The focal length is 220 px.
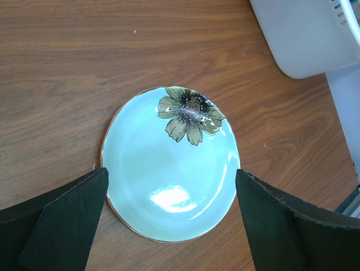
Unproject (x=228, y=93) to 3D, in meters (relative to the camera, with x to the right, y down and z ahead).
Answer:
(0.075, -0.072, 0.364)

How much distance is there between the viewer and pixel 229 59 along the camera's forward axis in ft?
1.228

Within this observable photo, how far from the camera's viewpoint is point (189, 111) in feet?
1.015

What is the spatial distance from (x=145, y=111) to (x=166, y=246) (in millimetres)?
175

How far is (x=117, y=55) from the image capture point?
280 millimetres

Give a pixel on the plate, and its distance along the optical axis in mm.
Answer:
(168, 169), 287 mm

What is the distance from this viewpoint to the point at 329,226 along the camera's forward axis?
5.6 cm

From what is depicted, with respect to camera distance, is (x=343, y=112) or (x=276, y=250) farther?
(x=343, y=112)

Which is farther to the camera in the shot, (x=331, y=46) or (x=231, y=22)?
(x=231, y=22)

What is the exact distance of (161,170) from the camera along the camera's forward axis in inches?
11.11

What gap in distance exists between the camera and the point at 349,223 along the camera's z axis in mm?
62

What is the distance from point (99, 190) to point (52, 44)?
201 mm

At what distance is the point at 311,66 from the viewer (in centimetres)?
38.4

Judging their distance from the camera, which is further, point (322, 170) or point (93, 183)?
point (322, 170)

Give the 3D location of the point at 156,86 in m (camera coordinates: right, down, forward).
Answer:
(-0.037, -0.069, 0.301)

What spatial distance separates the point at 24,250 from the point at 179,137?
23.8 centimetres

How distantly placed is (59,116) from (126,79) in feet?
0.303

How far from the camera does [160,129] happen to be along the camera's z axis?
287mm
